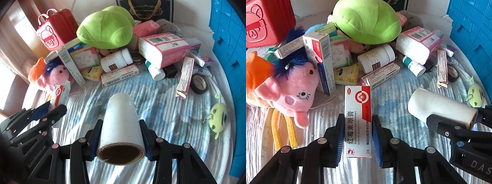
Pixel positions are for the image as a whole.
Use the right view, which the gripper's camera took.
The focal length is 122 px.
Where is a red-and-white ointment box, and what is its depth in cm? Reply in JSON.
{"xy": [358, 121], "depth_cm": 10.8}
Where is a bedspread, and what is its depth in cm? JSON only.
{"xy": [397, 103], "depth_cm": 24.0}
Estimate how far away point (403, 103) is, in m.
0.239
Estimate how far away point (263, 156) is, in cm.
16.9
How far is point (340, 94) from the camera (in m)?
0.255
